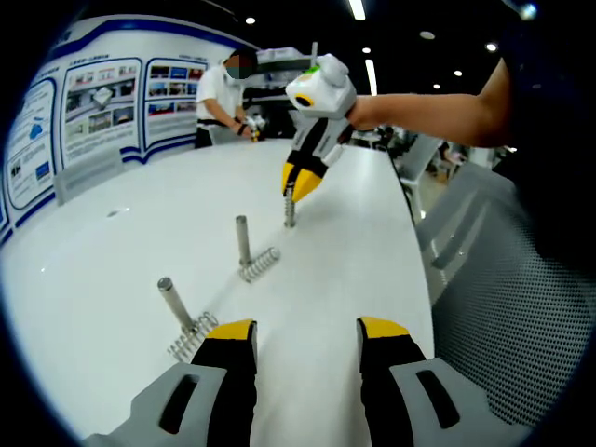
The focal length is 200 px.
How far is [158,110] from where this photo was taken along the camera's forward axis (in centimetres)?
145.0

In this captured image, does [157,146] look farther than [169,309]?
Yes

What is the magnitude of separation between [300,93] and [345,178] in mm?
388

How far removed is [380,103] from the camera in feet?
0.766

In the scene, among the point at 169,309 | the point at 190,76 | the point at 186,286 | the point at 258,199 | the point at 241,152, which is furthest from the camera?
the point at 190,76

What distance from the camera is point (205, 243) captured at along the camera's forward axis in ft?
0.799

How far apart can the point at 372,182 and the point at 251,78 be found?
3.167 meters

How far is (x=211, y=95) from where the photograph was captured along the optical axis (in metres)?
1.043

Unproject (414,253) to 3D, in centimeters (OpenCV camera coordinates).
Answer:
(16.4, 3.8, 25.5)

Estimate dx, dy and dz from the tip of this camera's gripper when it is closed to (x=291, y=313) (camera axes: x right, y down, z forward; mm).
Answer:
(-13, 18, 50)

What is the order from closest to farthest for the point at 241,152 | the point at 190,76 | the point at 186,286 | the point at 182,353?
the point at 182,353 → the point at 186,286 → the point at 241,152 → the point at 190,76

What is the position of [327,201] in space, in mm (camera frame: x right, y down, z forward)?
(49, -53, 394)

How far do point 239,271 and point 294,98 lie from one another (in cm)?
22.3

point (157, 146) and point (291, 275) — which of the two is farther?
point (157, 146)

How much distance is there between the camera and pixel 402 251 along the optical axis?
0.257m

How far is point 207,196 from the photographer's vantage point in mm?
387

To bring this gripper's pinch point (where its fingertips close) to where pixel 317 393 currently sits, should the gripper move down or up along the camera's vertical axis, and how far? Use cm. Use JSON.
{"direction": "down", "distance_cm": 5.7}

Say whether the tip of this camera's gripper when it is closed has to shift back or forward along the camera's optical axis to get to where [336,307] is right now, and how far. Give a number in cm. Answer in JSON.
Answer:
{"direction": "forward", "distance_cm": 5.8}

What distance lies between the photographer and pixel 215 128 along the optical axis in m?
1.242

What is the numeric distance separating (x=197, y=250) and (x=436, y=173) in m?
5.320

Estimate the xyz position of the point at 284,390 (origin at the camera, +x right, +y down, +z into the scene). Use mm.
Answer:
(-13, 113, 103)

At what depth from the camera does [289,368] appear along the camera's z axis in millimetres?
119

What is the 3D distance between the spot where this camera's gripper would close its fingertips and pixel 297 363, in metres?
0.045

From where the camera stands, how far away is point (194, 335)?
127mm

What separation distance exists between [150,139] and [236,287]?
91.63 inches

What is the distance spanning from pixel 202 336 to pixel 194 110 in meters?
2.713

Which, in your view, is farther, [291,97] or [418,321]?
[291,97]
